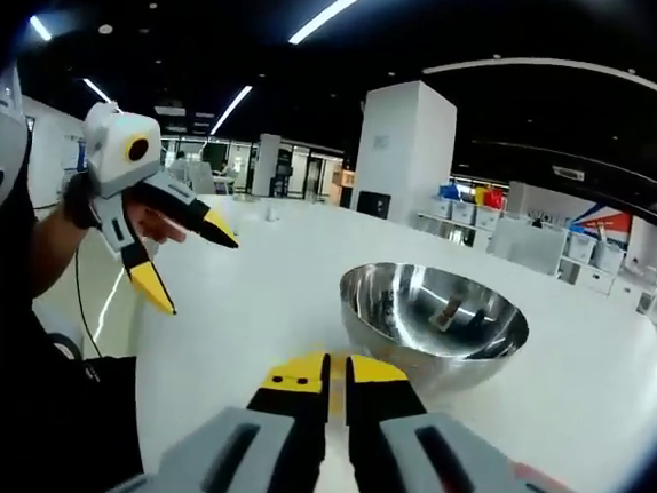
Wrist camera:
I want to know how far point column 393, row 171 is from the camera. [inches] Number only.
114.0
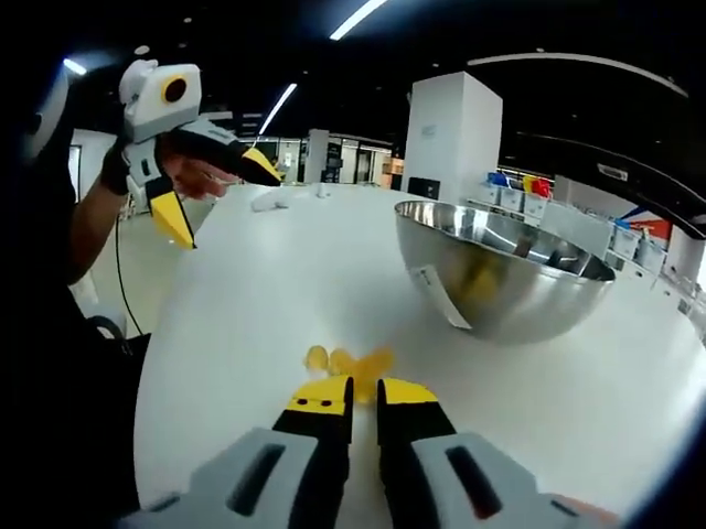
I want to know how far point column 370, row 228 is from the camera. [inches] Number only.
19.4
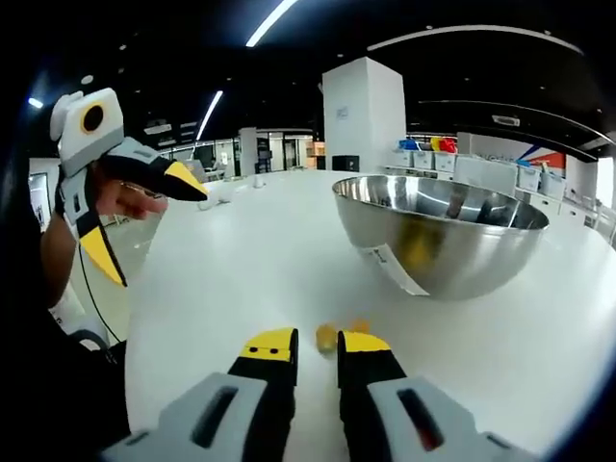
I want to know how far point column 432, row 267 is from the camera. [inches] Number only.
3.6
